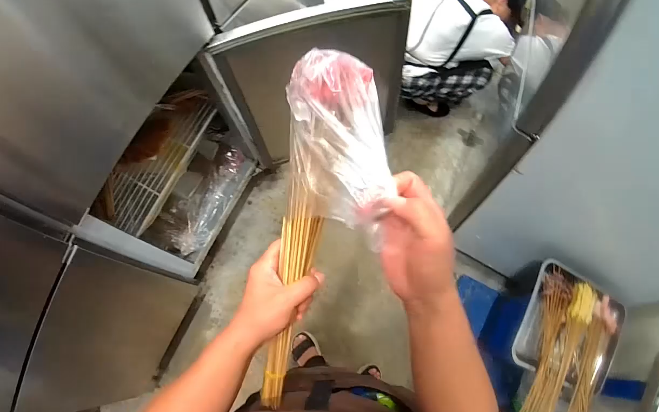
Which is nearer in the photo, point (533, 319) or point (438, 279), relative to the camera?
point (438, 279)

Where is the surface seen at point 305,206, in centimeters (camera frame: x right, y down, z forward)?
(-2.4, 0.0, 32.7)

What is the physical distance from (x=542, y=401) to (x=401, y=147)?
124.9 cm

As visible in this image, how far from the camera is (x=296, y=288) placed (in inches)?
13.22

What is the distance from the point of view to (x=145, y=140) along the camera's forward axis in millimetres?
1000

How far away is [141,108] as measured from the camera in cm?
106.8

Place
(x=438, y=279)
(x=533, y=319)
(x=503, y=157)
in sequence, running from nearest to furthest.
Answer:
(x=438, y=279), (x=503, y=157), (x=533, y=319)

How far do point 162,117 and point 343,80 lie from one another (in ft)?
3.14

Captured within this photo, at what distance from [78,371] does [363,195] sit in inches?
43.27

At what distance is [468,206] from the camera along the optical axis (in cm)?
91.2

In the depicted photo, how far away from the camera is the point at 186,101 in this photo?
40.46 inches

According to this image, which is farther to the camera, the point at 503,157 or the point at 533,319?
the point at 533,319

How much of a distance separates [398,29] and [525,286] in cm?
111.7

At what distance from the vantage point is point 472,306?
117.4 cm

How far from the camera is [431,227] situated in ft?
0.86

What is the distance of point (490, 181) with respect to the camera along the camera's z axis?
0.76m

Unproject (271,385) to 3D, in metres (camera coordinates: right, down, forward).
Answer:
(-0.067, 0.218, 0.361)

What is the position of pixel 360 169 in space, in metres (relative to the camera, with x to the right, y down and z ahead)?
(0.026, -0.031, 0.284)

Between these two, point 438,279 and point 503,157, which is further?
point 503,157

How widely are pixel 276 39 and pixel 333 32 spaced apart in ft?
0.52

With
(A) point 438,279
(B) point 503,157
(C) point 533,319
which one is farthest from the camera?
(C) point 533,319

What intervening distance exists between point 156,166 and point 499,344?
142.8cm

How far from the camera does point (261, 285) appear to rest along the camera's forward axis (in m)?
0.34
